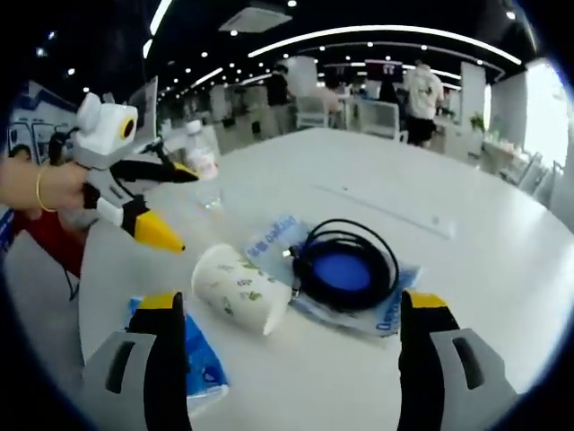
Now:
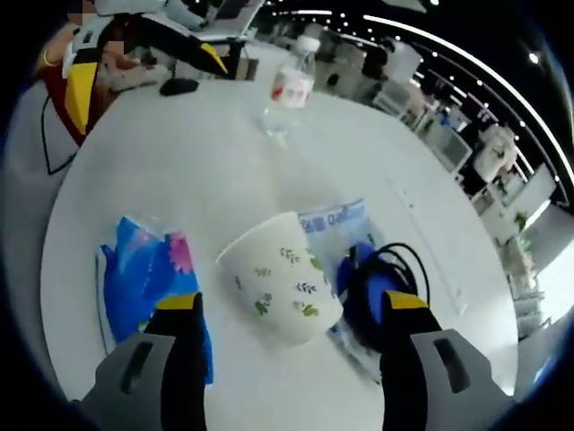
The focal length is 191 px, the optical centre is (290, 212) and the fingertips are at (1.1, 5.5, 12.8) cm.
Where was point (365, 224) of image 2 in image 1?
[301, 227]
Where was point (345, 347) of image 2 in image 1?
[328, 321]
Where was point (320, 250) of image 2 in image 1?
[268, 262]
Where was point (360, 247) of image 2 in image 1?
[298, 244]
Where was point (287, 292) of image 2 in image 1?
[233, 290]
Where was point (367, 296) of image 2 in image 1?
[316, 273]
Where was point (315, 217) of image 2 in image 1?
[256, 244]
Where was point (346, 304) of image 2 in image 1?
[304, 288]
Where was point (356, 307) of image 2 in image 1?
[313, 285]
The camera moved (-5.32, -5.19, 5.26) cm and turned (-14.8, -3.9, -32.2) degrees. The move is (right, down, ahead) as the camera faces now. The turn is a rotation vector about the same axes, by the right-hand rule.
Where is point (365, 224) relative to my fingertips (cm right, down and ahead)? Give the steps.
Same point in image 1: (301, 227)
Lens distortion: too large to triangulate
Estimated depth ≈ 22.5 cm
Right of the camera ≈ 9.3 cm
Down from the camera ≈ 1.6 cm
Offset = (right, down, depth) − fingertips = (9.3, 1.6, 22.5) − (1.1, 5.5, 12.8) = (8.2, -3.9, 9.7) cm
Would closing now pinch that exact spot? no
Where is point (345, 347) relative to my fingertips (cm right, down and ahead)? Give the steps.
Same point in image 1: (328, 321)
Lens distortion: too large to triangulate
Estimated depth ≈ 13.4 cm
Right of the camera ≈ 4.9 cm
Down from the camera ≈ 12.0 cm
Offset = (right, down, depth) − fingertips = (4.9, 12.0, 13.4) − (1.1, 5.5, 12.8) = (3.8, 6.5, 0.6) cm
Would closing now pinch that exact spot? no
